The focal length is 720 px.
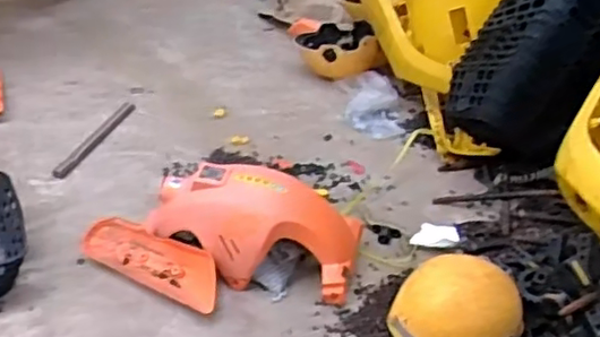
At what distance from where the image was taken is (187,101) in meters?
2.327

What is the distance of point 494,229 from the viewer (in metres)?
1.824

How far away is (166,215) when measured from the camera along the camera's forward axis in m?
1.572

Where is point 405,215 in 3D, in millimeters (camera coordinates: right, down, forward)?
(276, 122, 1877)

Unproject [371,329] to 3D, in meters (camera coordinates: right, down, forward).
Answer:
(0.146, 0.327, 1.457)

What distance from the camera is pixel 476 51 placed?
6.546 ft

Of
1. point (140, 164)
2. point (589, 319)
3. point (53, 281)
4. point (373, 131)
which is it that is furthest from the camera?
point (373, 131)

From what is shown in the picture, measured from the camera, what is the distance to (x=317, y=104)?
2.388m

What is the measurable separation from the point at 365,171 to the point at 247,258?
628mm

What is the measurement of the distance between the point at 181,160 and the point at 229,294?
0.610m

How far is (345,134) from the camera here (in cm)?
221.8

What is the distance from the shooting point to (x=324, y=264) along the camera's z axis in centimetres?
152.7

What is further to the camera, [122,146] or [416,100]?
[416,100]

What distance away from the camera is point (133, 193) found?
6.234ft

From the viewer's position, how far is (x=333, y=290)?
1.511 metres

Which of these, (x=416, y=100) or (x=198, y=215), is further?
(x=416, y=100)

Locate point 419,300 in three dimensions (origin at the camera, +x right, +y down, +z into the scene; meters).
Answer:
(0.228, 0.251, 1.372)

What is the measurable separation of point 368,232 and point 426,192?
0.320 m

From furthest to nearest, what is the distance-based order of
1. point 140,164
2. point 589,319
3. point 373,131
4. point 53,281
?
point 373,131
point 140,164
point 53,281
point 589,319

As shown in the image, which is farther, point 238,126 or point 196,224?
point 238,126

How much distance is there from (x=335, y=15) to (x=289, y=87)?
0.494 metres

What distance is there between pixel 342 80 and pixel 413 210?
777 millimetres

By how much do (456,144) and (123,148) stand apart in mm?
970
